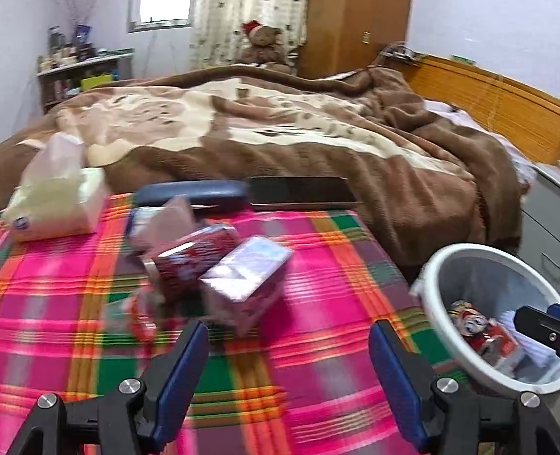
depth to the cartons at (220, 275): 22.3 centimeters
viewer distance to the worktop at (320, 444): 16.6 centimeters
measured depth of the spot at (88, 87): 180.1 centimeters
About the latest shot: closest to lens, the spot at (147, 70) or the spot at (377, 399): The spot at (377, 399)
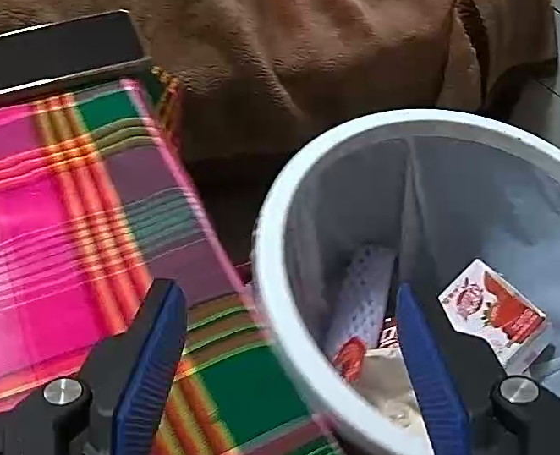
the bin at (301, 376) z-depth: 20.9 centimeters
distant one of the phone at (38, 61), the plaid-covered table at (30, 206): The phone
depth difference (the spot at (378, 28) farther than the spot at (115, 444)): 56.6 centimeters
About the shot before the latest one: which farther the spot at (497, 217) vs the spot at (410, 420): The spot at (497, 217)
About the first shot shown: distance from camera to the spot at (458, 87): 131.1 centimeters
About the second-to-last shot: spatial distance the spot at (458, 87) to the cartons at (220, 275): 167.4 centimeters
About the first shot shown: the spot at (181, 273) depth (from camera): 24.0 centimeters
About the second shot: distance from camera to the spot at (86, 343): 21.2 centimeters
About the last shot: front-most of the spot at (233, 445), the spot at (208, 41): The spot at (233, 445)
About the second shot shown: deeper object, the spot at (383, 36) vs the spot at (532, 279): The spot at (383, 36)
